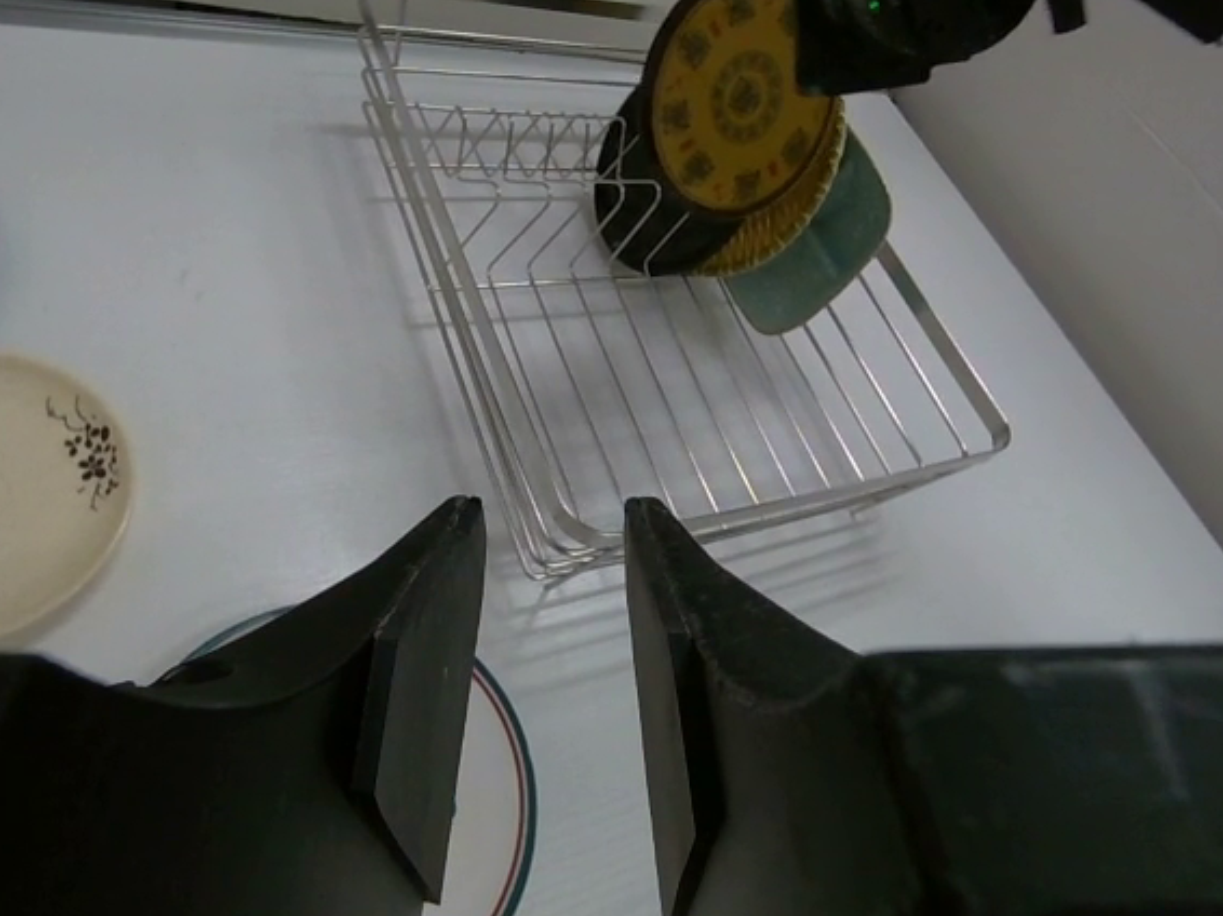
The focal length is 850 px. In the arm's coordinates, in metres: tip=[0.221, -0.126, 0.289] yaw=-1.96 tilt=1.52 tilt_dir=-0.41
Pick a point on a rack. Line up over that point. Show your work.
Rack: pixel (612, 381)
Going straight down, the gripper lands at: (348, 818)
Gap right in the image: about 0.129 m
Gap up in the image: about 0.275 m
Image right, in the arm's axes = (cos(yaw), sin(yaw)) = (cos(-1.96), sin(-1.96)) = (-0.379, -0.925)
Image up, in the arm's axes = (-sin(yaw), cos(yaw)) = (0.925, -0.379)
Move = gap right * image right + gap up * image up = 0.129 * (-0.379, -0.925) + 0.275 * (0.925, -0.379) = (0.205, -0.224) m
Target = tip + move = (0.221, -0.126) + (0.205, -0.224) = (0.426, -0.350) m
Length of the move = sqrt(0.205^2 + (-0.224)^2) = 0.304 m
Already lined up (within 0.02 m)? 0.304 >= 0.02, so no
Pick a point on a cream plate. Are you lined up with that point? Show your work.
Cream plate: pixel (7, 461)
Going straight down, the gripper lands at: (348, 818)
Gap right in the image: about -0.181 m
Gap up in the image: about 0.144 m
Image right, in the arm's axes = (cos(yaw), sin(yaw)) = (cos(-1.96), sin(-1.96)) = (-0.379, -0.925)
Image up, in the arm's axes = (-sin(yaw), cos(yaw)) = (0.925, -0.379)
Move = gap right * image right + gap up * image up = -0.181 * (-0.379, -0.925) + 0.144 * (0.925, -0.379) = (0.202, 0.113) m
Target = tip + move = (0.221, -0.126) + (0.202, 0.113) = (0.423, -0.013) m
Length of the move = sqrt(0.202^2 + 0.113^2) = 0.231 m
Lined up (within 0.02 m)? 0.231 >= 0.02, so no
